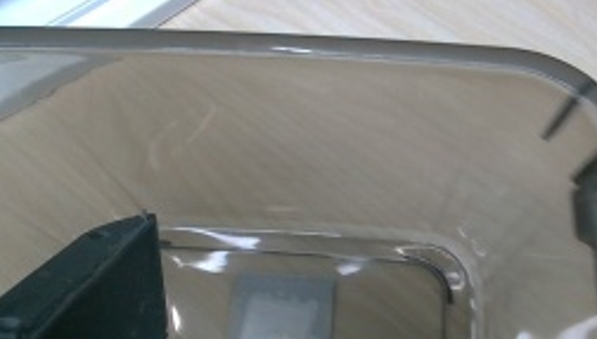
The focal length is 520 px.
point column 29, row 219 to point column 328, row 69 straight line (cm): 20.7
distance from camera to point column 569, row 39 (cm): 31.9
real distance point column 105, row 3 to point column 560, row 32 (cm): 29.8
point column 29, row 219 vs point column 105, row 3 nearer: point column 29, row 219
